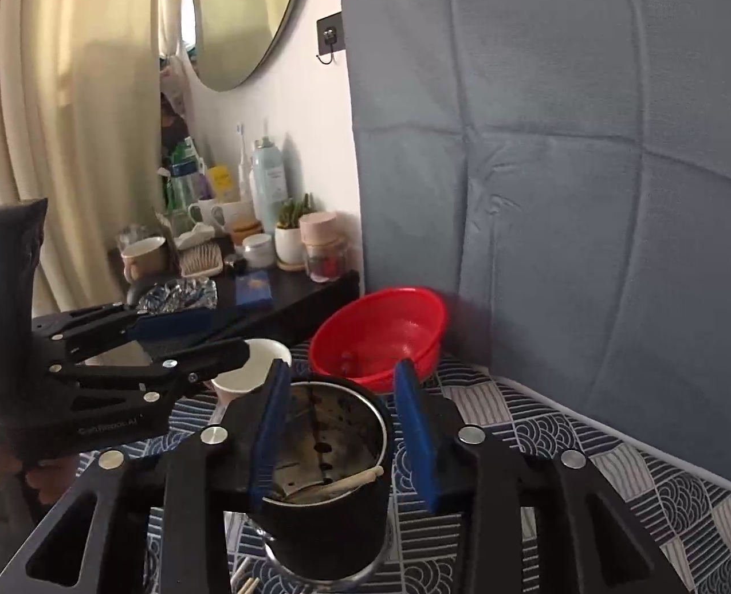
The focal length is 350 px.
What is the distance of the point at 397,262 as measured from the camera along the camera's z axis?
0.506 metres

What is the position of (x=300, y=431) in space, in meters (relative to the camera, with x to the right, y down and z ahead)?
(-0.048, 0.103, 0.253)

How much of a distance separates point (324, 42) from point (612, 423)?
648 mm

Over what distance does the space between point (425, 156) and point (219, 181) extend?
0.494 metres

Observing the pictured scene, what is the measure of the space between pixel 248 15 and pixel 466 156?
522 mm

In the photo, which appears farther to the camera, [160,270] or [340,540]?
[160,270]

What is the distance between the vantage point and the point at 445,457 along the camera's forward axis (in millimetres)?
78

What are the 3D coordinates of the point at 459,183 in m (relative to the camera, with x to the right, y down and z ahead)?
(0.110, -0.129, 0.383)

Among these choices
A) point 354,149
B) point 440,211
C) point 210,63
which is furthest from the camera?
point 210,63

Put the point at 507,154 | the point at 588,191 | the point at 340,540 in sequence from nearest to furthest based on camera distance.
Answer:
the point at 340,540, the point at 588,191, the point at 507,154

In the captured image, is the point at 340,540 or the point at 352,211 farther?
the point at 352,211

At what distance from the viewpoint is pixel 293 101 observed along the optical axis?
529 mm

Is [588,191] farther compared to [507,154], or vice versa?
[507,154]

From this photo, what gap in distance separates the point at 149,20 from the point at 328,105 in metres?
0.730

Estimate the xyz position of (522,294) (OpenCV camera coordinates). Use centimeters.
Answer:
(17.9, -0.2, 37.4)

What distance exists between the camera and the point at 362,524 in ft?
0.592

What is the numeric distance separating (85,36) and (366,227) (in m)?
0.910

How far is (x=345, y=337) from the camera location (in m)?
0.494

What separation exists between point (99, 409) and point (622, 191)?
39.3 centimetres

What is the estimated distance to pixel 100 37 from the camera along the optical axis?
0.529 meters

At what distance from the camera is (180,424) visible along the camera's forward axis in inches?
14.77

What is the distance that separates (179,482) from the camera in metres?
0.059

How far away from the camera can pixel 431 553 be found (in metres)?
0.250
